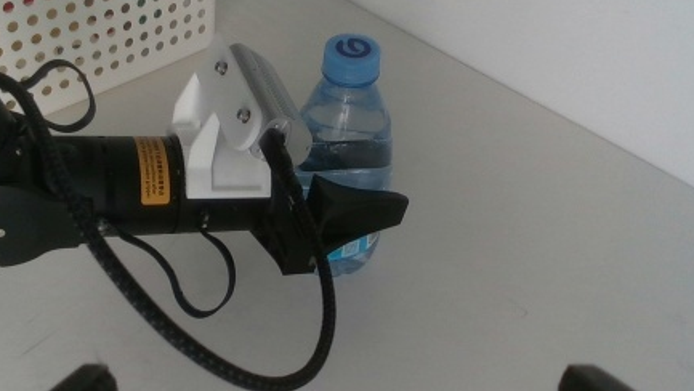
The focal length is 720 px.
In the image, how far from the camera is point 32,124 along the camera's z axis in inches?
12.78

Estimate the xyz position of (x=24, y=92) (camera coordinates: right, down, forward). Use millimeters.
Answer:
(-148, -48, 329)

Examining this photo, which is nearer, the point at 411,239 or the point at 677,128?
the point at 411,239

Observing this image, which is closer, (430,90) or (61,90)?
(61,90)

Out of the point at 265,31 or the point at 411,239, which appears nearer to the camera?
the point at 411,239

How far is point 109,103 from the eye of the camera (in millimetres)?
621

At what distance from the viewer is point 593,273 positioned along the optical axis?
533 mm

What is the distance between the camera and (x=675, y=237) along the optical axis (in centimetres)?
56.6

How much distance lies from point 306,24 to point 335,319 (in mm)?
373

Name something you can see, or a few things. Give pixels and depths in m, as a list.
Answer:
- bottle [350, 120]: 0.412 m

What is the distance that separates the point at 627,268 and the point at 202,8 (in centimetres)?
41.6

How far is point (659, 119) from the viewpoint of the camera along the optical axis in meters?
0.604

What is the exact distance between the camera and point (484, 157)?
61.7 centimetres

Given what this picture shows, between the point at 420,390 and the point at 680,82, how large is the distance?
0.321 metres

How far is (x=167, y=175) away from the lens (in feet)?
1.181

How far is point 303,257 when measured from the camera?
39.2 cm

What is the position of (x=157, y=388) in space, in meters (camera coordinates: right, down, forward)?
(-0.114, 0.117, 0.429)

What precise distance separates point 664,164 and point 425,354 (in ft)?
0.948
